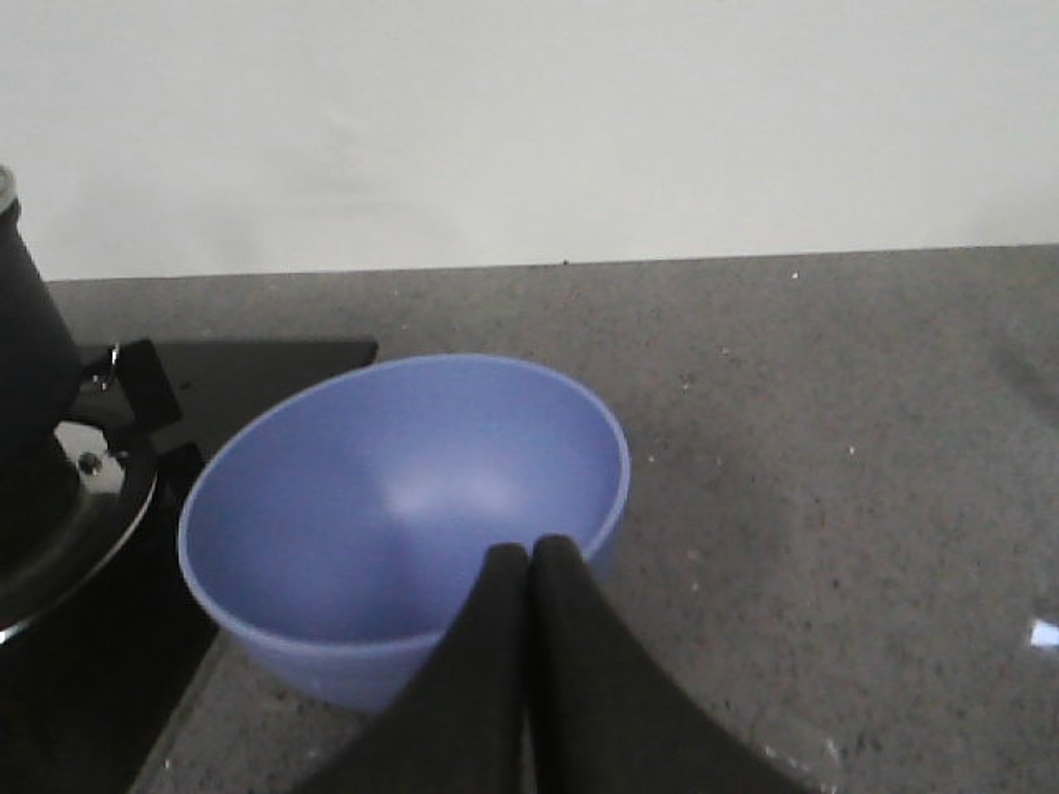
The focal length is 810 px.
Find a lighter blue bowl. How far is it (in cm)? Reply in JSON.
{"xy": [340, 525], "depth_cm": 33.0}
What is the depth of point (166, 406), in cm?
40.9
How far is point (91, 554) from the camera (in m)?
0.348
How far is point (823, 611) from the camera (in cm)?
29.7
